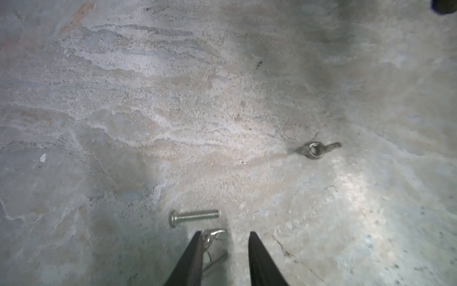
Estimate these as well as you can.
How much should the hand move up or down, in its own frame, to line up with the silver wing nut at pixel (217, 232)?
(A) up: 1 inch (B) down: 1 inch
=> B
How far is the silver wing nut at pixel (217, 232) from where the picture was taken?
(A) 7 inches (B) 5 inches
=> B
